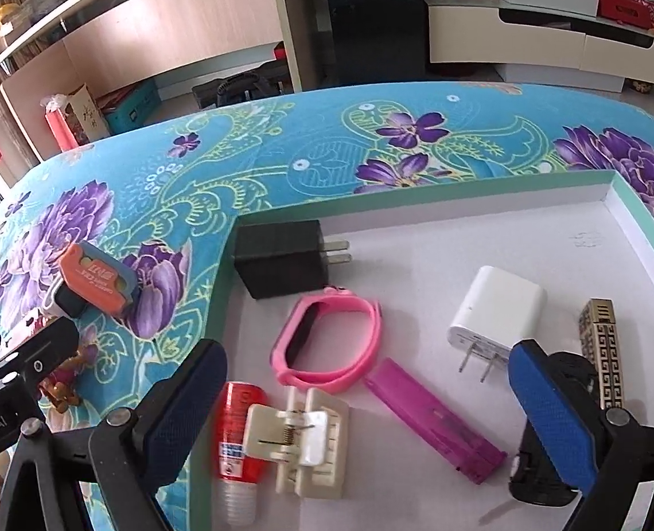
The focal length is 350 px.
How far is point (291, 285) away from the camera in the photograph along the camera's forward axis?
0.216 meters

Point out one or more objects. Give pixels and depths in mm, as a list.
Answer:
- cream clip (310,444): 131 mm
- gold lighter (605,352): 134 mm
- white charger (496,309): 159 mm
- magenta clip (436,421): 150 mm
- black toy car (545,481): 101 mm
- black charger (284,266): 202 mm

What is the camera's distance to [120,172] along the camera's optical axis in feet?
1.209

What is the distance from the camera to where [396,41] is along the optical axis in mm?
1018

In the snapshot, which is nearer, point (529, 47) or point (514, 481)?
point (514, 481)

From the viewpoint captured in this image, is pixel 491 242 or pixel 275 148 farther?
pixel 275 148

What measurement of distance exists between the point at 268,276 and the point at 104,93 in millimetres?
1804

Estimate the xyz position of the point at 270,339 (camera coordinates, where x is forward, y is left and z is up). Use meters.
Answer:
(0.208, 0.035, -0.045)

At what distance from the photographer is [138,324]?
0.238m

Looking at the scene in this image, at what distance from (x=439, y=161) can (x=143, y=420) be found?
10.81 inches

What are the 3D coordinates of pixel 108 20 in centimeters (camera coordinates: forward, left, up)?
(104.8, 101.4, 104.4)

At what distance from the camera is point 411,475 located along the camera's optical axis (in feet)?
0.476

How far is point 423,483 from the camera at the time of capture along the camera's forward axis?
0.141 meters

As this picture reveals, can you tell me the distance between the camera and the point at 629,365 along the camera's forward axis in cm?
14.1

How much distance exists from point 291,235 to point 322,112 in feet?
0.659

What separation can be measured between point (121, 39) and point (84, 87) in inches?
11.03

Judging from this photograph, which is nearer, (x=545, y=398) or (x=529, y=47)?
(x=545, y=398)

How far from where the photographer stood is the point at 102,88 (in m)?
1.329
